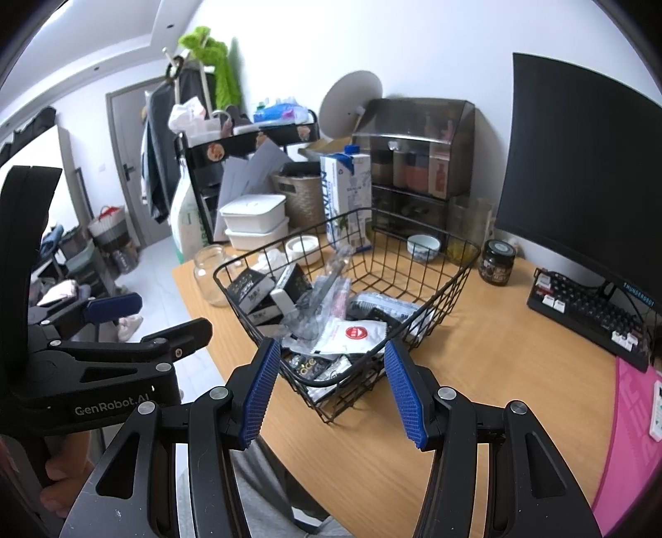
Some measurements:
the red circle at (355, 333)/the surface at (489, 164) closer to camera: The red circle at (355, 333)
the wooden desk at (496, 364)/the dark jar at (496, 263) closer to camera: The wooden desk
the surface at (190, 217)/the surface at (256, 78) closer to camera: The surface at (190, 217)
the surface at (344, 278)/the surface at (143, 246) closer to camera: The surface at (344, 278)
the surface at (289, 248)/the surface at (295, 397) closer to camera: The surface at (295, 397)
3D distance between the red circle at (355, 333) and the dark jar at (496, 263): 31.4 cm
